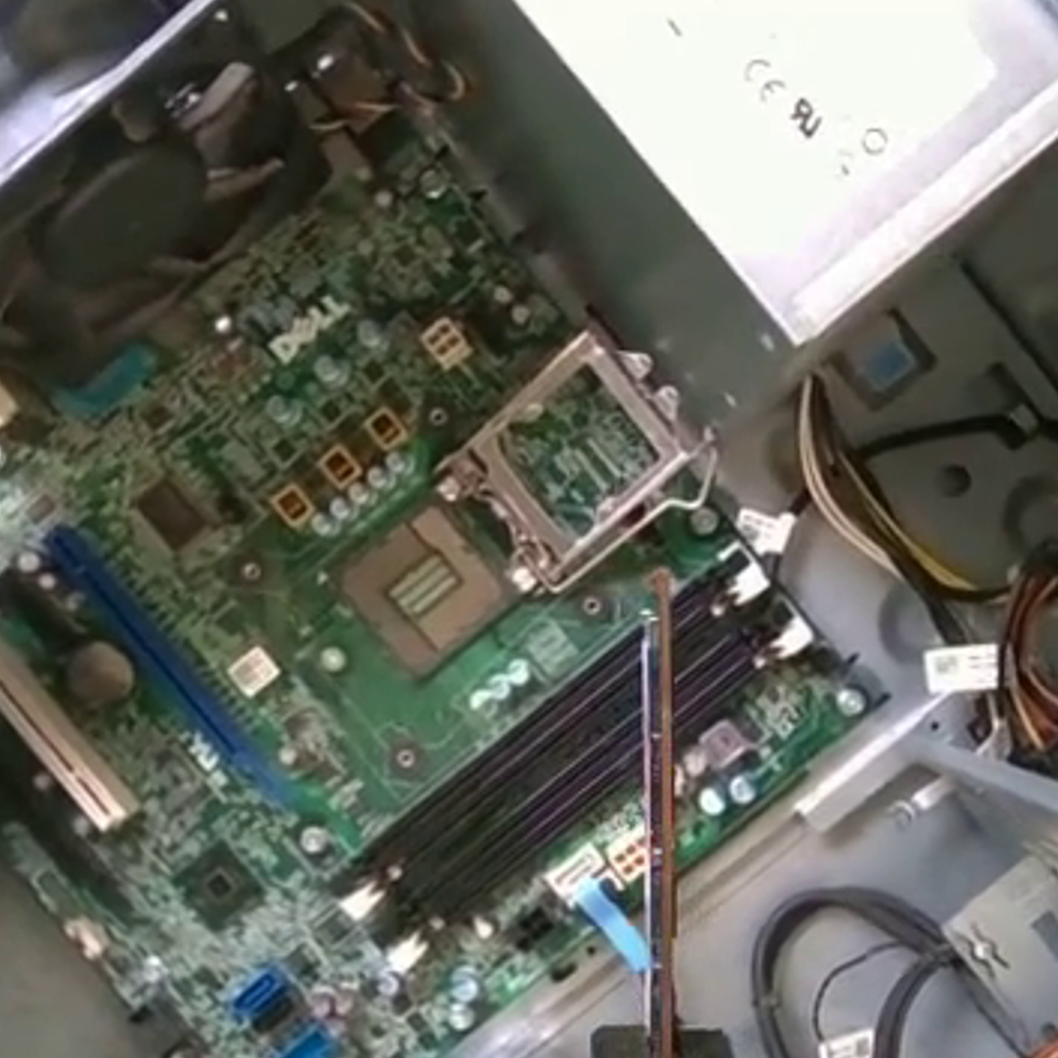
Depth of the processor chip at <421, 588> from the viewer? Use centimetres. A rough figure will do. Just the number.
37
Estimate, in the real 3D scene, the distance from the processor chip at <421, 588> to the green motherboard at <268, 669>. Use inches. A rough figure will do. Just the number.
2
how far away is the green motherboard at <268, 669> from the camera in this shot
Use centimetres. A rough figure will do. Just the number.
37
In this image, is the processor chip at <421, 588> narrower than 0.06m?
Yes.
